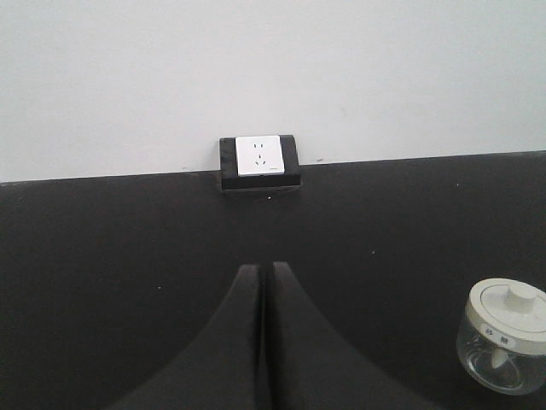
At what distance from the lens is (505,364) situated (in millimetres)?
379

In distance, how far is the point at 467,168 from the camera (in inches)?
32.99

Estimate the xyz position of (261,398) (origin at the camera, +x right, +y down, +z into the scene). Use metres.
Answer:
(-0.002, 0.198, 0.396)

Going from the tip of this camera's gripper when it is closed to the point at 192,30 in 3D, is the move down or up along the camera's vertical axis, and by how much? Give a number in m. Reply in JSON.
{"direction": "up", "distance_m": 0.296}

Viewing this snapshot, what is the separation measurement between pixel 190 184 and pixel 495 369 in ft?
1.83

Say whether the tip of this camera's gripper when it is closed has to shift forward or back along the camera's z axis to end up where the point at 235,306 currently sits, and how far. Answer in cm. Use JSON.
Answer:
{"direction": "back", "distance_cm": 3.0}

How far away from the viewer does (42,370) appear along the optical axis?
1.395 ft

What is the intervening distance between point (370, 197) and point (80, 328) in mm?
491

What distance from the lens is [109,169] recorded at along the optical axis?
823 mm

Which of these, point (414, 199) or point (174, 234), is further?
point (414, 199)

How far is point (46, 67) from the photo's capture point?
28.40 inches

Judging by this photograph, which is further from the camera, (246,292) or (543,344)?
(543,344)

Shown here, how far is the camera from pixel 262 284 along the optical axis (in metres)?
0.10

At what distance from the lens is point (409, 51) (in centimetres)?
78.5

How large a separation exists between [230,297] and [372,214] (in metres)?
0.62

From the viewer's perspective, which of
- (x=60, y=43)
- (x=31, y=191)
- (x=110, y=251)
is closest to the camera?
(x=110, y=251)

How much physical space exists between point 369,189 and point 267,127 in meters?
0.23

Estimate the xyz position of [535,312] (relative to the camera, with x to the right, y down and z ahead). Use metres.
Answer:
(0.244, 0.113, 0.381)

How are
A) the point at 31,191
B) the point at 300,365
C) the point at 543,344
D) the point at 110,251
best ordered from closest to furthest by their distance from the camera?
the point at 300,365
the point at 543,344
the point at 110,251
the point at 31,191

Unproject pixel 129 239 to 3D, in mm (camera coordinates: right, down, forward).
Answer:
(-200, 79, 627)

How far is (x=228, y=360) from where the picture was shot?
7.0 centimetres

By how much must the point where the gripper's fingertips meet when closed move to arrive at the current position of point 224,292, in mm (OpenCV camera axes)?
(-49, 102, 403)

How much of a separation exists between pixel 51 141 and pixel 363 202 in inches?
22.71

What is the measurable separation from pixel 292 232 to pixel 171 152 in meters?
0.32

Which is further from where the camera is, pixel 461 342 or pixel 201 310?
pixel 201 310

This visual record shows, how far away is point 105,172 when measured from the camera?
2.700 ft

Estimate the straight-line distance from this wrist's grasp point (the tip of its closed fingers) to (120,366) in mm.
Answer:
373
